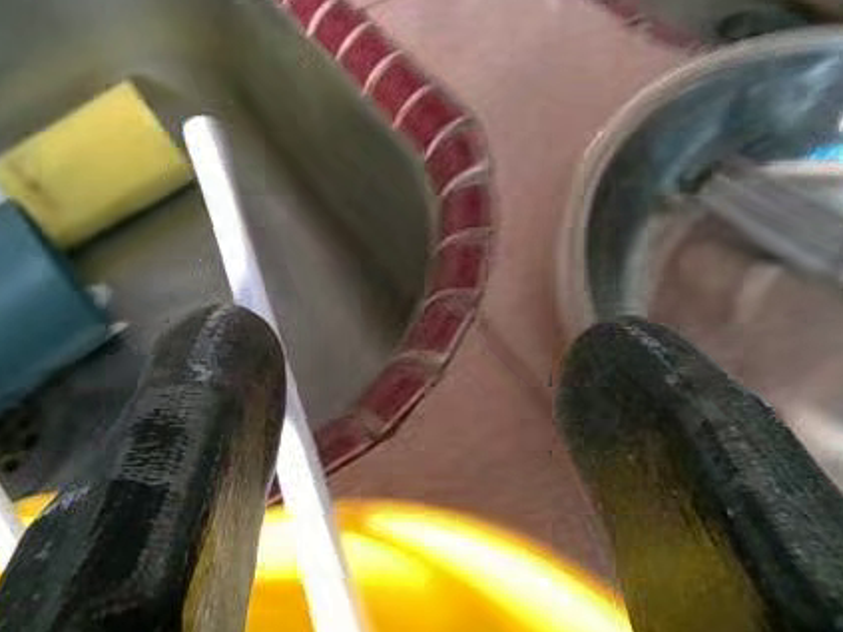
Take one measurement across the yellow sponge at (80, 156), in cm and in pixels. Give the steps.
Actual span ~ 6.5 cm
Opposite edges: (58, 119), (119, 220)
Apparent span = sqrt((119 - 58)**2 + (220 - 119)**2) = 118 px
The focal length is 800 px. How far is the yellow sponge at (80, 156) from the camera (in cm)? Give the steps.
Depth = focal length * actual span / apparent span = 800 * 6.5 / 118 = 44.1 cm
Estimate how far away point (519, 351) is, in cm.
18.8
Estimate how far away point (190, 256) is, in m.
0.421
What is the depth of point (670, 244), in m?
0.189
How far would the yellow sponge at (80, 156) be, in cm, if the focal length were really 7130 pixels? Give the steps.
Depth = focal length * actual span / apparent span = 7130 * 6.5 / 118 = 392.8 cm
